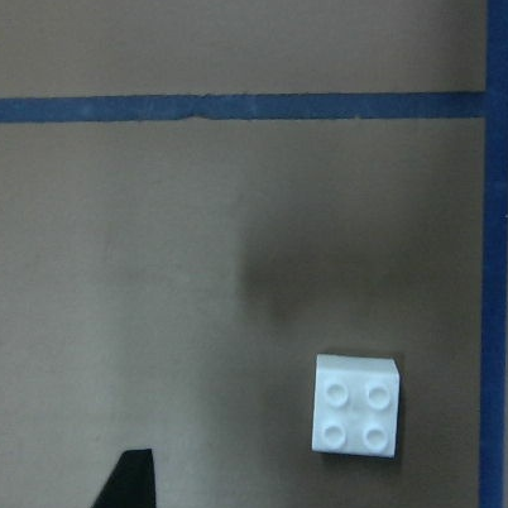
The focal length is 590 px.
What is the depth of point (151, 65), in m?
0.232
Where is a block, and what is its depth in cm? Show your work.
Pixel: (356, 393)
Opposite edges: (352, 454), (359, 358)
Size in pixels = sqrt((359 - 352)**2 + (454 - 358)**2) = 96 px
Real size ~ 3.6 cm
Depth = focal length * real size / size in pixels = 590 * 3.6 / 96 = 22.1 cm
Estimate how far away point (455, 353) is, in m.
0.237
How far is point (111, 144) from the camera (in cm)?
23.8
